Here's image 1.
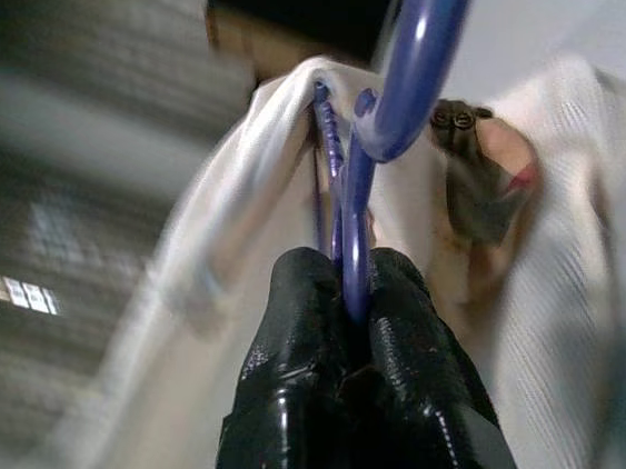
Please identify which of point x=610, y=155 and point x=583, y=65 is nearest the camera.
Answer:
point x=610, y=155
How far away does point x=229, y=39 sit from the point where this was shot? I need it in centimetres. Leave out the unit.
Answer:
91.7
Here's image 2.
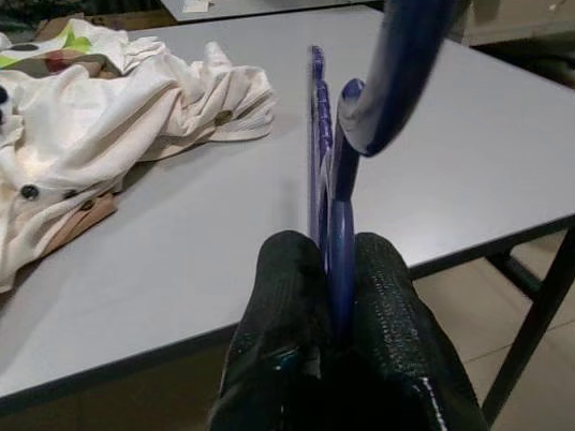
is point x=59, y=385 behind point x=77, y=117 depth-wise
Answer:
No.
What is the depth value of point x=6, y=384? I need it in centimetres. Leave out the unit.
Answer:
23.6
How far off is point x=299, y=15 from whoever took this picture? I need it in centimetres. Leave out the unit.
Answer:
88.3
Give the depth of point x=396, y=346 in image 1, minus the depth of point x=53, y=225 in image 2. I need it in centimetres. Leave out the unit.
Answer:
-26.0
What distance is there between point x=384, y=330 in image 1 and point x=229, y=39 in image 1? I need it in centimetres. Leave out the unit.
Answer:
96.5
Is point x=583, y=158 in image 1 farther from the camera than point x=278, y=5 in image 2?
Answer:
No.
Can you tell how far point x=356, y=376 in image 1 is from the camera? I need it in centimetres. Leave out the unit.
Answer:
6.4
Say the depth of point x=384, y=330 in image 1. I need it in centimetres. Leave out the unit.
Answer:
6.7
